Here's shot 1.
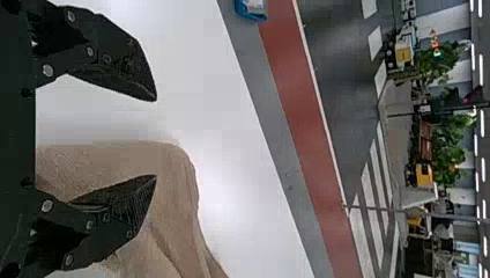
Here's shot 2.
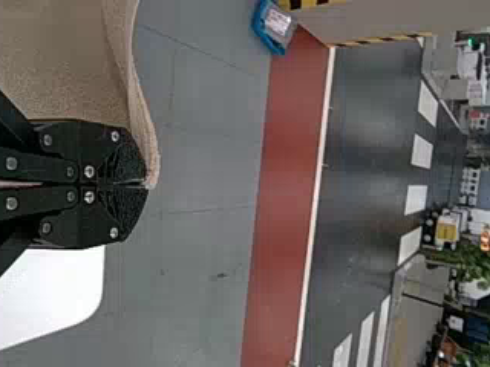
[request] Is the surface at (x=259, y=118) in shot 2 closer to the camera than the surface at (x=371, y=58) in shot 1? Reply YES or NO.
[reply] YES.
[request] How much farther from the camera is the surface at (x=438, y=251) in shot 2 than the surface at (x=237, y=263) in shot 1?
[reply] 698.0 centimetres.
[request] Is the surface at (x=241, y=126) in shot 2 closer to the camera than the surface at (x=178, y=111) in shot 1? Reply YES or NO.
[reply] NO.
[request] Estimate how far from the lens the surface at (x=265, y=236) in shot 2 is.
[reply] Roughly 237.5 centimetres.
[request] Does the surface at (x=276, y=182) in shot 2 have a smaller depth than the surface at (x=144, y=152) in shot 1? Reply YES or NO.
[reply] NO.
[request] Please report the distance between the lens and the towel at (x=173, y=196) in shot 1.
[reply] Roughly 33.7 centimetres.
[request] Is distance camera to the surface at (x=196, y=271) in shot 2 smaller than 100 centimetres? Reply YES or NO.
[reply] NO.
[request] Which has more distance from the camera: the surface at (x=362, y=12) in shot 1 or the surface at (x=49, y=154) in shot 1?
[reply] The surface at (x=362, y=12) in shot 1.
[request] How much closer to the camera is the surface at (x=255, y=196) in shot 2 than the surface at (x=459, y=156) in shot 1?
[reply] 685.6 centimetres.
